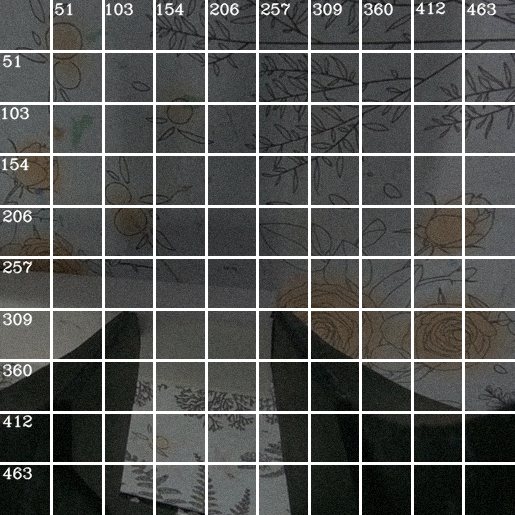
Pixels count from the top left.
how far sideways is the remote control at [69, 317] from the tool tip Relative to the jaws, the side-to-side position of the remote control at [69, 317] is 4.4 centimeters to the left.
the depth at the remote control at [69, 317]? From where the picture was taken, the remote control at [69, 317] is about 15.1 centimeters away.
